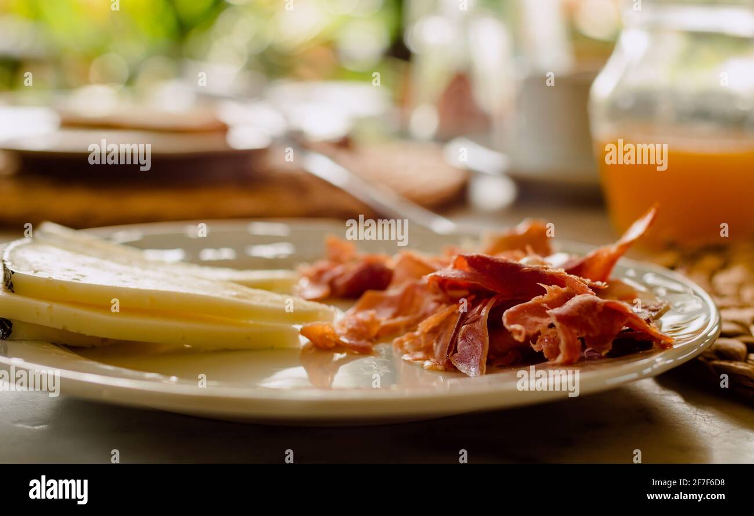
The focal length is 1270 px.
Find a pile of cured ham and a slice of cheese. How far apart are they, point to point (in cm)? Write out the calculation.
Pile of cured ham: at (485, 302), depth: about 37.3 cm
Slice of cheese: at (181, 267), depth: about 43.2 cm
Offset in the image plane: about 9.9 cm
Depth offset = 43.2 - 37.3 = 5.9 cm
Total distance = sqrt(offset in the image plane^2 + depth offset^2) = sqrt(9.9^2 + 5.9^2) = 11.5 cm
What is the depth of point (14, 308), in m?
0.358
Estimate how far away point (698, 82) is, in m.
0.588
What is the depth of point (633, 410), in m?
0.374
